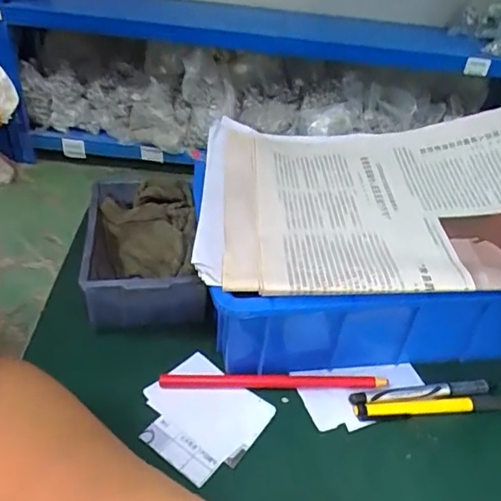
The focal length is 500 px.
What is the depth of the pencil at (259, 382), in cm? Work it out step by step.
Edges: (158, 381), (388, 381)
Physical size across the view ~ 17.1 cm
Size in the image = 388 - 158 = 230 px
Distance from the camera = focal length * physical size / size in the image = 500 * 17.1 / 230 = 37.2 cm
